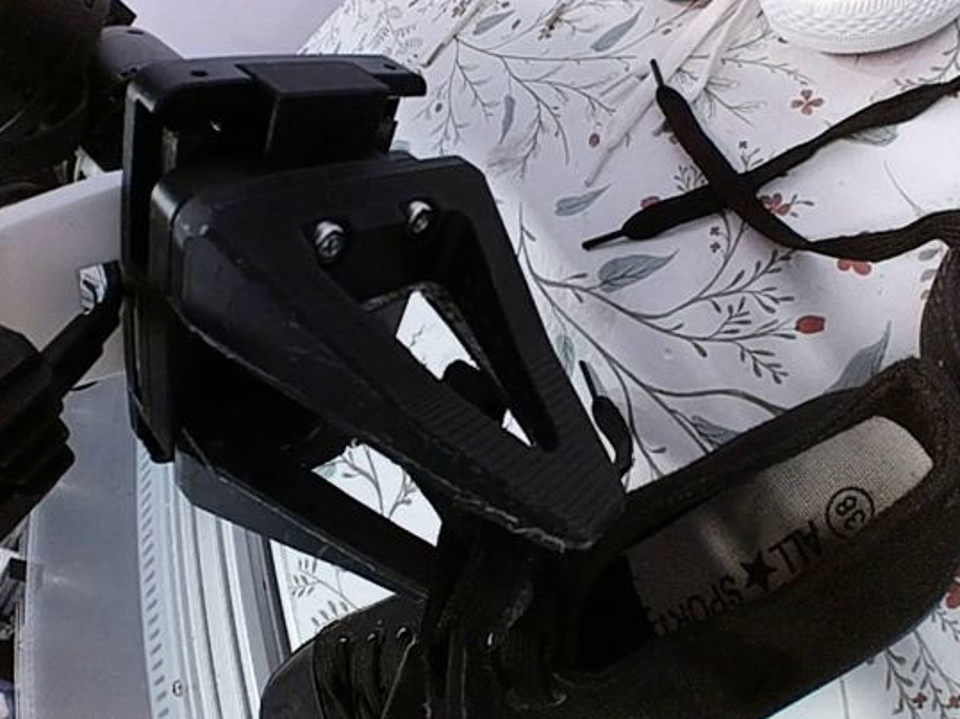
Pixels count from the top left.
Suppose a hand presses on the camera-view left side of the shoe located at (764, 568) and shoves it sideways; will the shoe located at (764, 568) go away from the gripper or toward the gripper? Away from the gripper
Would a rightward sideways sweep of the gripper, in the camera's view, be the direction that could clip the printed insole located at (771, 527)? Yes
